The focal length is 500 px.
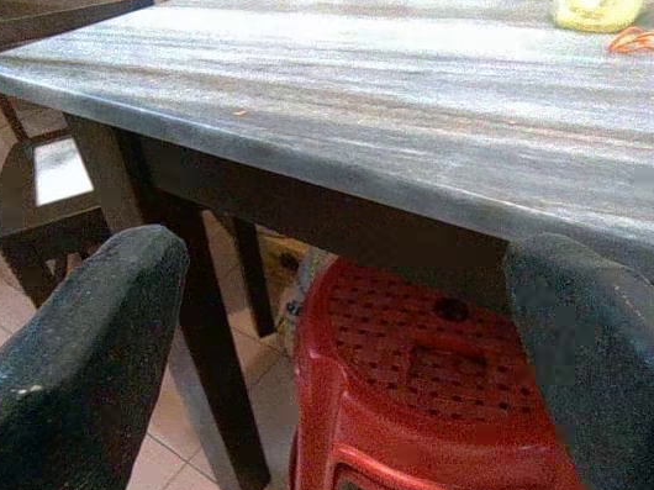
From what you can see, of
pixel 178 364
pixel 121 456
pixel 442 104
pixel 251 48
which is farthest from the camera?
pixel 178 364

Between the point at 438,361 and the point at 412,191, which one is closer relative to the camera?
the point at 412,191

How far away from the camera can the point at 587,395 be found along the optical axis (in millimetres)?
76

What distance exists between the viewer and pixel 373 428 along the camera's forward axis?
1.332 ft

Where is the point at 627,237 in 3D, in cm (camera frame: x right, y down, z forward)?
(9.4, -0.2, 15.6)

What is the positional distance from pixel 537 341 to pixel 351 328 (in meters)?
0.380

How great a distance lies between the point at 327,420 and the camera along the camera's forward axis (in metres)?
0.441

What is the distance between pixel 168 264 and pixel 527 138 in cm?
18.2

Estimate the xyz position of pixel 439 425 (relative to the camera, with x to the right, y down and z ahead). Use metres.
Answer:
(0.088, 0.140, 0.391)

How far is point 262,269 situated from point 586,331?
94.2 cm

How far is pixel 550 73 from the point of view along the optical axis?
0.904 ft

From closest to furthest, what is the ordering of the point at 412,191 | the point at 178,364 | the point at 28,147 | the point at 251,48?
the point at 412,191, the point at 251,48, the point at 178,364, the point at 28,147

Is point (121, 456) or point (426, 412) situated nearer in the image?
point (121, 456)

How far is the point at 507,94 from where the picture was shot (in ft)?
0.848

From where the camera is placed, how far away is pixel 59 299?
0.069m

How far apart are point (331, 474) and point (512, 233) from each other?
13.94 inches

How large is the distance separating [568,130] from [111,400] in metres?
0.221

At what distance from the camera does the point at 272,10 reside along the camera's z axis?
43.8 centimetres

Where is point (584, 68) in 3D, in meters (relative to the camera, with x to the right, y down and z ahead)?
(0.144, -0.098, 0.278)

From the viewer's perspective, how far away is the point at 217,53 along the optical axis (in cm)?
34.8

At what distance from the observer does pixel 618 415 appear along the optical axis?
69mm
